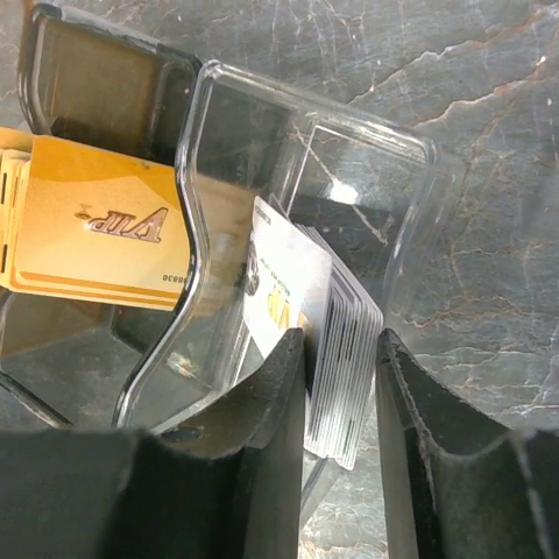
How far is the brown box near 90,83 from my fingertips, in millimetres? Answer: ~147 mm
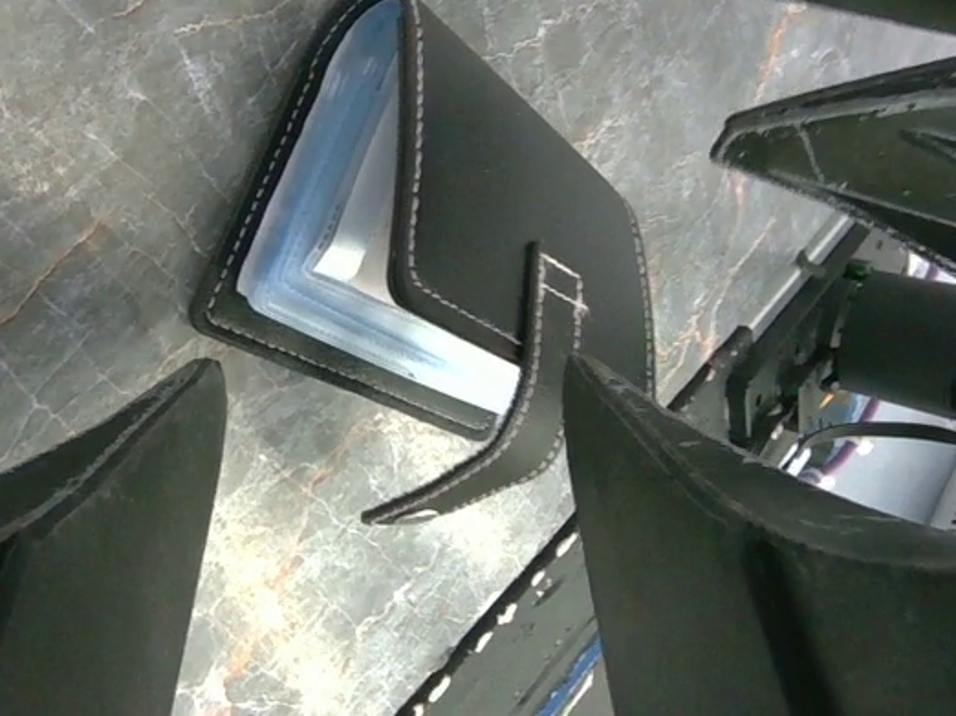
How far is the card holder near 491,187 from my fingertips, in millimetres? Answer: ~44 mm
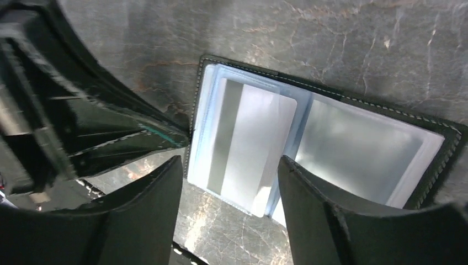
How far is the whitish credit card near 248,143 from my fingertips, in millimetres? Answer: ~19 mm
